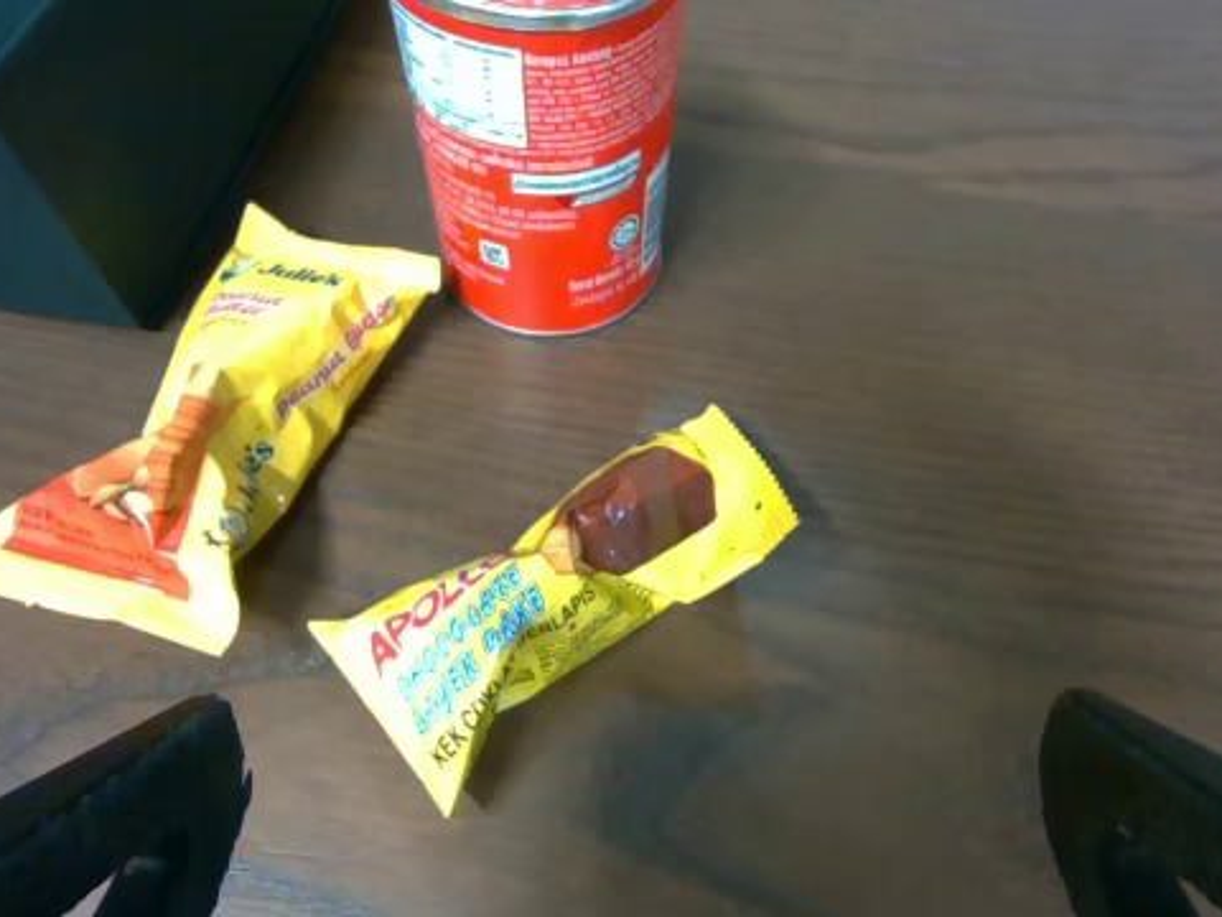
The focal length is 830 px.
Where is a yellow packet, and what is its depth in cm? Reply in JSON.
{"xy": [113, 548], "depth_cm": 17.5}
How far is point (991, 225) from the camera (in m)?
0.276
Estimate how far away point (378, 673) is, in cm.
17.0
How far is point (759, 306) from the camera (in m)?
0.253
